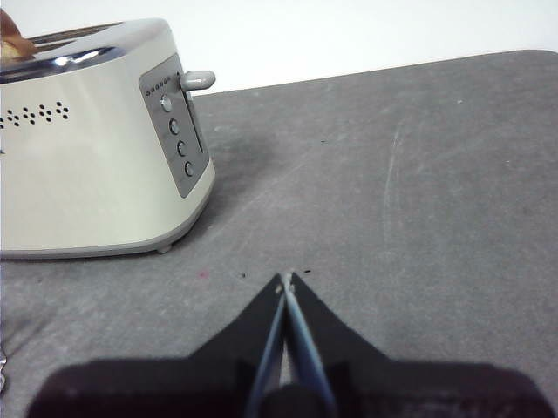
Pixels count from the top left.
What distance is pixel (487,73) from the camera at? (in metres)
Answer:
Approximately 0.615 m.
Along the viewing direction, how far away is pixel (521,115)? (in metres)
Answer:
Somewhere near 0.476 m.
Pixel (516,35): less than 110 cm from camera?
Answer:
Yes
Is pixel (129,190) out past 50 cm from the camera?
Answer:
No
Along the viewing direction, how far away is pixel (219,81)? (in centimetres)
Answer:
The depth is 78.0 cm.
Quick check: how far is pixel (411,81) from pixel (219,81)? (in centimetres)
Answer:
36.6 cm or so.
